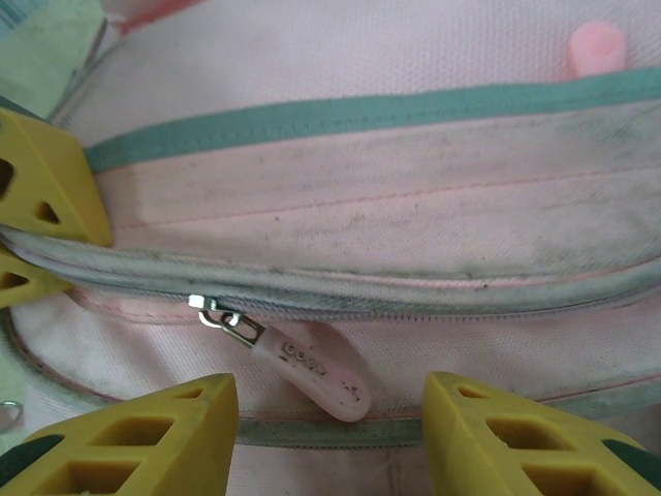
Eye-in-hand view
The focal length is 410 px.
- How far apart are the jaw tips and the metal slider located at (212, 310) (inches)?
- 1.5 inches
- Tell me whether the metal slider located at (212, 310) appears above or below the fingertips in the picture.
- above
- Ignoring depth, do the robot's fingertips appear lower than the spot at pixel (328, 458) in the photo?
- no
